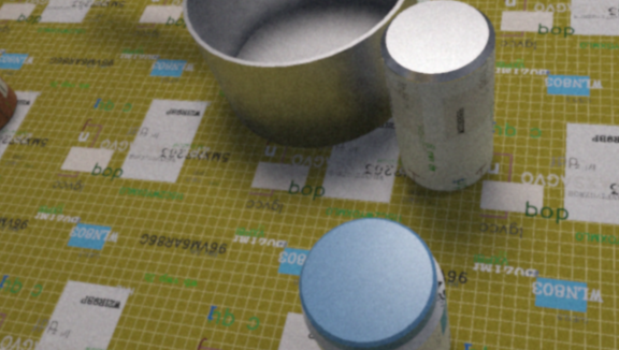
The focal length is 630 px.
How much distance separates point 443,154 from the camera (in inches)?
15.68

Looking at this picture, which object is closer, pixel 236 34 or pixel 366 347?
pixel 366 347

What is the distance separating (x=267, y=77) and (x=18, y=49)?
13.19 inches

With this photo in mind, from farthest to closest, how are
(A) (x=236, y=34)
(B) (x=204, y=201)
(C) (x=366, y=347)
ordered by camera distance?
(A) (x=236, y=34) → (B) (x=204, y=201) → (C) (x=366, y=347)

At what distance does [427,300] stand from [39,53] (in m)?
0.485

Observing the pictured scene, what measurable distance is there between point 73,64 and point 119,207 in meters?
0.181

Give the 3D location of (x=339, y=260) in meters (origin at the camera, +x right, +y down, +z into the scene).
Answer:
(0.015, 0.044, 0.322)

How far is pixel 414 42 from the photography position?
0.358 meters

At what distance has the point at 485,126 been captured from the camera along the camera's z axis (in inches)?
15.40

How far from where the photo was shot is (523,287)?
39.0cm

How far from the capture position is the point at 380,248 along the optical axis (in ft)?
1.052

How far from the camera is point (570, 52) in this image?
48.3 centimetres

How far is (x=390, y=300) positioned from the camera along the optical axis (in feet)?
0.999

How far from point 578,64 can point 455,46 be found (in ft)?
0.582

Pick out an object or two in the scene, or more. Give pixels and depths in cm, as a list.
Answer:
- jar (376,307): 30.4 cm
- pot (291,14): 57.1 cm

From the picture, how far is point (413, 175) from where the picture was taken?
1.442ft

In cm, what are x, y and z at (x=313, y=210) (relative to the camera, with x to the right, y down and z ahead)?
(0.3, 2.6, 45.6)
